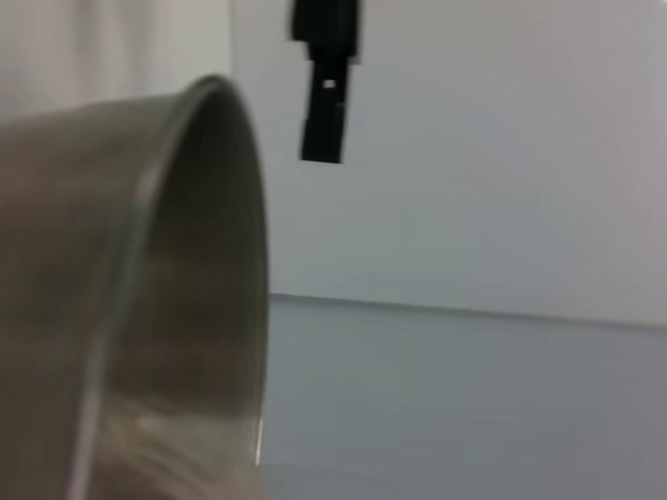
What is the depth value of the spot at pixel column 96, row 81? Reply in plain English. Seen from the camera, the spot at pixel column 96, row 81 lies at a depth of 31.0 cm.
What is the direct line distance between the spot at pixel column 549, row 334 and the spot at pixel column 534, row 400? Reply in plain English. From the spot at pixel column 549, row 334 to the spot at pixel column 534, row 400 it is 13.8 cm.
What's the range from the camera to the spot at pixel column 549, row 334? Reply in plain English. The distance from the camera to the spot at pixel column 549, row 334 is 82.4 cm.
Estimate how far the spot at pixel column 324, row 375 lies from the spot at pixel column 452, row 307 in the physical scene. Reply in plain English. Measured in 3D, the distance from the spot at pixel column 452, row 307 to the spot at pixel column 324, row 375 is 22.3 cm.
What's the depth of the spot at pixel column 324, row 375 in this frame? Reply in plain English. Seen from the camera, the spot at pixel column 324, row 375 lies at a depth of 73.2 cm.
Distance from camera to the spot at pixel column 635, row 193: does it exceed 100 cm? no
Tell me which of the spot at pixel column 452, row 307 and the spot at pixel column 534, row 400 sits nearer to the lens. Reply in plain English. Between the spot at pixel column 534, row 400 and the spot at pixel column 452, row 307, the nearer to the camera turns out to be the spot at pixel column 534, row 400.
